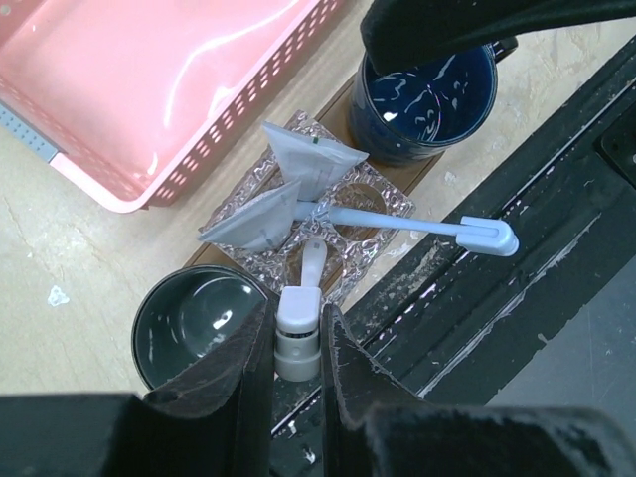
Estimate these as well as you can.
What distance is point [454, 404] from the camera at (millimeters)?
374
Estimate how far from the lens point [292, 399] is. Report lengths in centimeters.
38.2
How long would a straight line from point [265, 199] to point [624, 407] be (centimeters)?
40.8
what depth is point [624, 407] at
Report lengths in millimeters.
386
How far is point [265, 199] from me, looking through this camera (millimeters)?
175
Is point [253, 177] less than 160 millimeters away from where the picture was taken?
no
